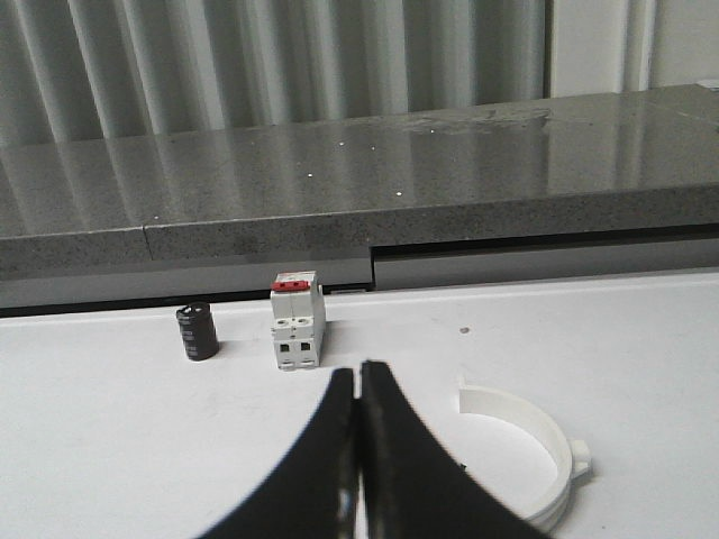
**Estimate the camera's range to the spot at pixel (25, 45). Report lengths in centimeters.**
103.7 cm

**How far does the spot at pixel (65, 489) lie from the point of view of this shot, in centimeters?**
37.7 cm

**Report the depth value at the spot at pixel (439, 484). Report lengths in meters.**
0.071 m

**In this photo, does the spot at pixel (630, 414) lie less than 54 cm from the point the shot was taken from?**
Yes

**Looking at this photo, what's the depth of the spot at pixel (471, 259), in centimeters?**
57.8 cm

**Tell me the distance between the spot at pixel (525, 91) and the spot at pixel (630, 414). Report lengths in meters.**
0.766 m

